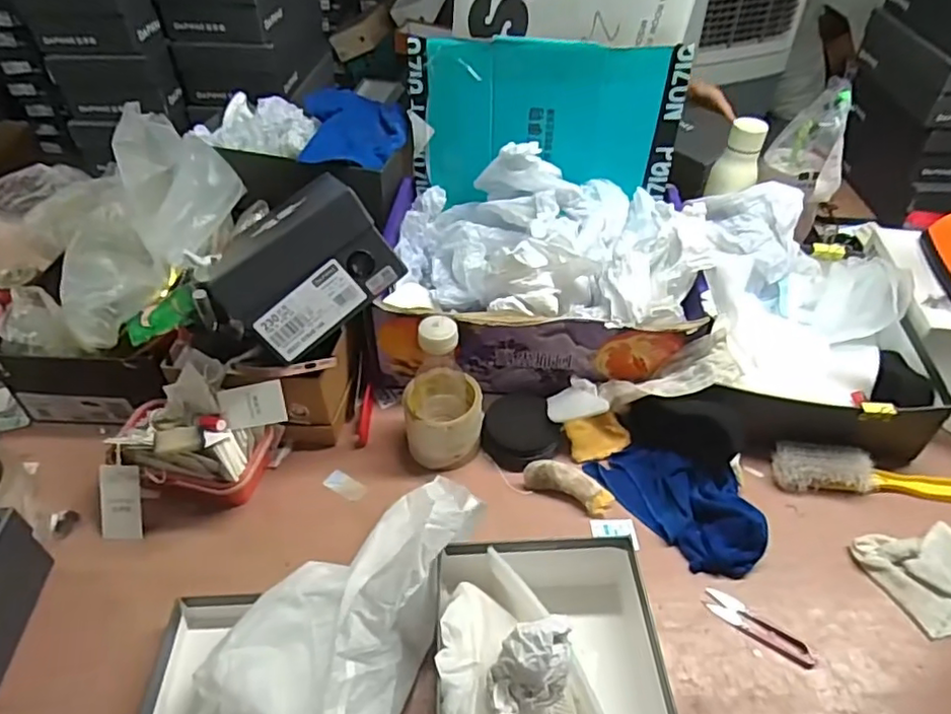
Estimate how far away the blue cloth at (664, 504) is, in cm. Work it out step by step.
Edges: (630, 446), (757, 563)
True size: about 18.8 cm
Apparent size = sqrt((757 - 630)^2 + (563 - 446)^2) = 173 px
Focal length: about 620 px
Distance from the camera = focal length * true size / apparent size = 620 * 18.8 / 173 = 67.4 cm
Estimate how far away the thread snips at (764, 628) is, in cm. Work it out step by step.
Edges: (705, 592), (816, 665)
True size: about 12.6 cm
Apparent size = sqrt((816 - 705)^2 + (665 - 592)^2) = 133 px
Distance from the camera = focal length * true size / apparent size = 620 * 12.6 / 133 = 58.7 cm
